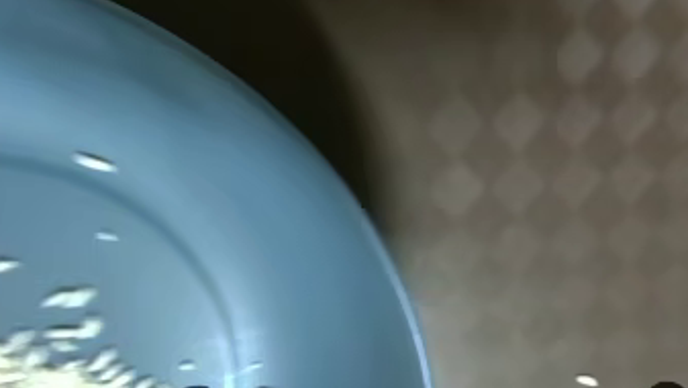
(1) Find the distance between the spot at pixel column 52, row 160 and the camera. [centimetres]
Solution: 16.3 centimetres
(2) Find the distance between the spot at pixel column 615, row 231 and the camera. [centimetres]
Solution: 18.7 centimetres
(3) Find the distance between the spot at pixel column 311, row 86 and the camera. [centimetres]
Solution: 16.8 centimetres
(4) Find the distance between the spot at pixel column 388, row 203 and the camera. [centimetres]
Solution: 17.7 centimetres
